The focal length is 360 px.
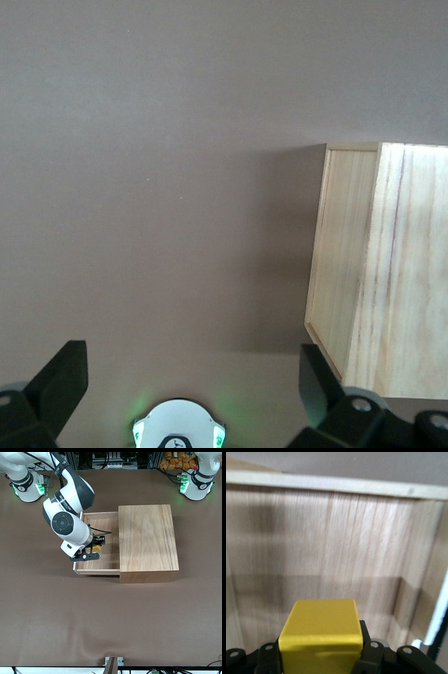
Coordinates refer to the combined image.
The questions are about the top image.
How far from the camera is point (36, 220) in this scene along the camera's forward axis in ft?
2.133

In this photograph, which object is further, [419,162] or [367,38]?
[367,38]

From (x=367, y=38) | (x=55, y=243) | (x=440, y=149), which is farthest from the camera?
(x=55, y=243)

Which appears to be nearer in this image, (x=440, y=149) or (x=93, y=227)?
(x=440, y=149)

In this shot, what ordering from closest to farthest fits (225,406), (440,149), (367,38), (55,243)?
(440,149)
(367,38)
(55,243)
(225,406)

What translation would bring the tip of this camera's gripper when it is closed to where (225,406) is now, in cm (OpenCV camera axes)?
(1.6, 31.1, 57.3)

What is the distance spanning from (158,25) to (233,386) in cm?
68.4

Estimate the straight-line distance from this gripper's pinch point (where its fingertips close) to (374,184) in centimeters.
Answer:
36.0

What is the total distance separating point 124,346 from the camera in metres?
0.704

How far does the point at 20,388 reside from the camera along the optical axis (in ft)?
0.382

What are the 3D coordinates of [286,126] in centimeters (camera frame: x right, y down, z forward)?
(11.0, -17.0, 63.4)

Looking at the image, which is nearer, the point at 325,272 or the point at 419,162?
the point at 419,162

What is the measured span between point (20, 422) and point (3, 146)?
65.1 cm

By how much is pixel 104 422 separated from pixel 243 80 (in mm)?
722

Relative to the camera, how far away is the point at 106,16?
1.935 ft

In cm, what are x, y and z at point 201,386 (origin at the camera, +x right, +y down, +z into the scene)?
(-4.6, 32.8, 72.6)

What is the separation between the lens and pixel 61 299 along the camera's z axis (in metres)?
0.681

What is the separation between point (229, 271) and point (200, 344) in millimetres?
162

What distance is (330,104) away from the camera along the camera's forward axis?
0.630 meters

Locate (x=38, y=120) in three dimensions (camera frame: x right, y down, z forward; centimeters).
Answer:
(-32.2, -17.8, 61.7)

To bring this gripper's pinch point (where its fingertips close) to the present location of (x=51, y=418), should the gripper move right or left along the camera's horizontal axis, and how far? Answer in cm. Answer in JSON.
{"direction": "left", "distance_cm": 4.5}

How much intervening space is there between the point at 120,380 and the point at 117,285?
7.91 inches

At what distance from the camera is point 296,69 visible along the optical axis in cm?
61.7

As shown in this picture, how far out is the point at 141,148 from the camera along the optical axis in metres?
0.632

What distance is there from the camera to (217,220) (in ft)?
2.171

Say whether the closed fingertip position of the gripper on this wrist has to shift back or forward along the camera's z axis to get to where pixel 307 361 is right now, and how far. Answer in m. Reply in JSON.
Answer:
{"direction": "back", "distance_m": 0.025}

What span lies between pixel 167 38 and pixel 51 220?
14.86 inches
